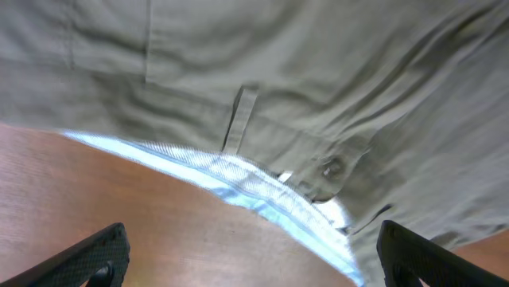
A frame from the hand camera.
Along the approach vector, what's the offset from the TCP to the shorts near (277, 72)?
around 110 millimeters
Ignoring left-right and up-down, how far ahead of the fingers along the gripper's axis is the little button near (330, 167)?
around 124 millimeters
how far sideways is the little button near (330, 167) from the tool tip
right by 66 millimeters
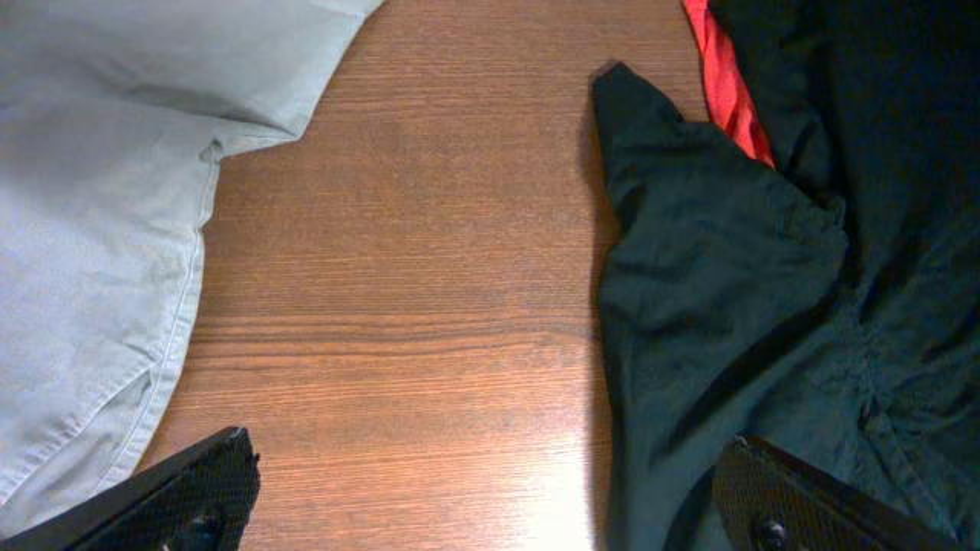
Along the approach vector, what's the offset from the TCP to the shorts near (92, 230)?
around 243 millimeters
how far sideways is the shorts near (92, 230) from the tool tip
left by 269 millimeters
